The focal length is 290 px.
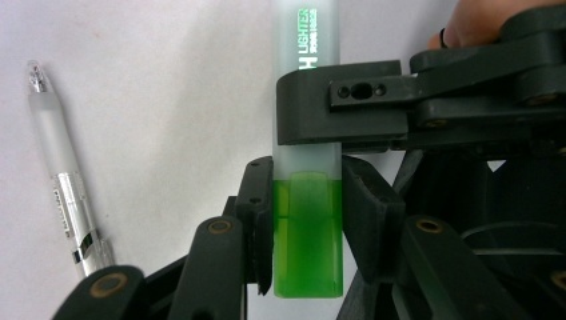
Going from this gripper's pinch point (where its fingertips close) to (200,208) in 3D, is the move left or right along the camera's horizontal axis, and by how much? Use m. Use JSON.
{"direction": "left", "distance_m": 0.054}

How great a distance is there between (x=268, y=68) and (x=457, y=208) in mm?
209

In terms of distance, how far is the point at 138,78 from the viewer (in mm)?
150

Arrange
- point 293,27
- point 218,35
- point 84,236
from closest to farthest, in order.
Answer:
point 293,27, point 84,236, point 218,35

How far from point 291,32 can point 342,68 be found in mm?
21

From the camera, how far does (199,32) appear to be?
15.7 cm

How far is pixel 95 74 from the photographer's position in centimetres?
14.6

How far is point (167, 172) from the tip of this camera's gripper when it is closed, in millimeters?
81

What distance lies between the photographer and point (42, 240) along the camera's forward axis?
0.460ft

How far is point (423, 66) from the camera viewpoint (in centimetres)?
8.4

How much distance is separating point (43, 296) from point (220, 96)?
0.434ft

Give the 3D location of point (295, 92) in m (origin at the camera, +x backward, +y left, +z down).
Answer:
(-0.081, -0.004, -0.019)

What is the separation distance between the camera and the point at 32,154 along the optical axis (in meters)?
0.139

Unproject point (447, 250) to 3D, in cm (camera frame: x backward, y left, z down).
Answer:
(-5.3, -3.0, 1.6)

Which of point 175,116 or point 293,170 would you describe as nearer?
point 293,170

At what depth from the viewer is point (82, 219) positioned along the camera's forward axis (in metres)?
0.137

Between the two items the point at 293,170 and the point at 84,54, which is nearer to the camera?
the point at 293,170

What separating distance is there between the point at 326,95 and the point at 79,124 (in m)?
0.131

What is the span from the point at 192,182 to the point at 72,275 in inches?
2.90

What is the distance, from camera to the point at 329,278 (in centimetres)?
8.4

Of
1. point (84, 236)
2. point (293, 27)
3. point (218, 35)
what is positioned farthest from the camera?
point (218, 35)

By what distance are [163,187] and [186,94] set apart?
0.051 metres

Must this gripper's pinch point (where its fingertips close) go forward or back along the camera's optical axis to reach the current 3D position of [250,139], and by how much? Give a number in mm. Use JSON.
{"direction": "forward", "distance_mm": 50}

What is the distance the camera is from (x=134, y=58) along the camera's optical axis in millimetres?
150

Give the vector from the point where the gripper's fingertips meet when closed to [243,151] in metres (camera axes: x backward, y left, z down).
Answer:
(-0.049, 0.031, -0.012)

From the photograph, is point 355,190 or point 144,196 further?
point 144,196

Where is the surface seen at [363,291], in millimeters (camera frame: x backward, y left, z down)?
(-179, -50, 81)
